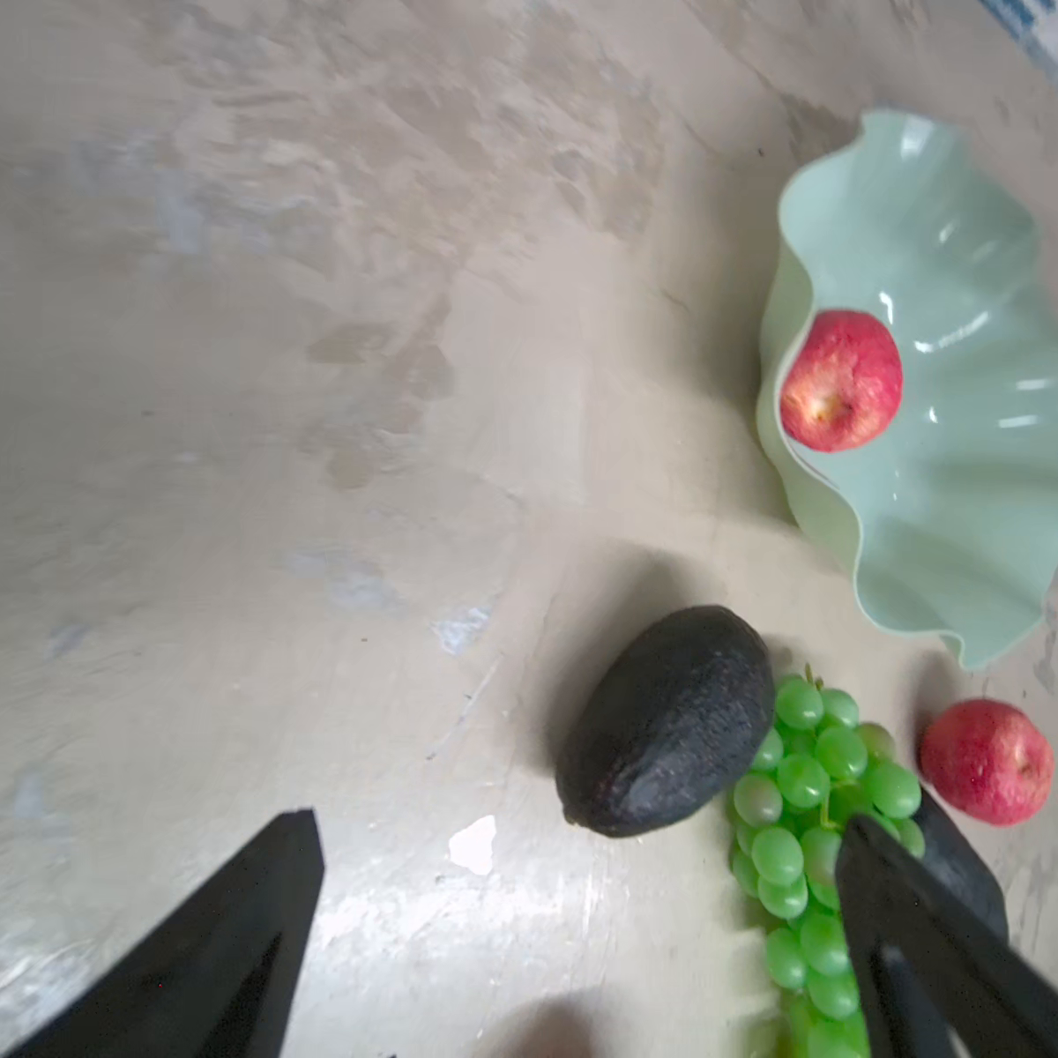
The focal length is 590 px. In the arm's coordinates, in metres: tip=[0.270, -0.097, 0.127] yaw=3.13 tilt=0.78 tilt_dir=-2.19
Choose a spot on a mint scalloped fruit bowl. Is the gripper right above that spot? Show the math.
Mint scalloped fruit bowl: at (950, 509)
Going straight down, the gripper lands at: (395, 729)
Offset right in the picture ≈ 0.279 m
Offset up in the picture ≈ 0.083 m
Picture right, in the arm's axes = (cos(yaw), sin(yaw)) = (cos(3.13), sin(3.13)) = (-1.000, 0.012)
Picture up, in the arm's axes = (-sin(yaw), cos(yaw)) = (-0.012, -1.000)
Move = offset right × picture right + offset up × picture up = 0.279 × (-1.000, 0.012) + 0.083 × (-0.012, -1.000) = (-0.280, -0.080) m
Goal = tip + move = (0.270, -0.097) + (-0.280, -0.080) = (-0.010, -0.177) m
Distance to move = √((-0.280)² + (-0.080)²) = 0.291 m
Lined up (within 0.02 m)? 0.291 ≥ 0.02, so no
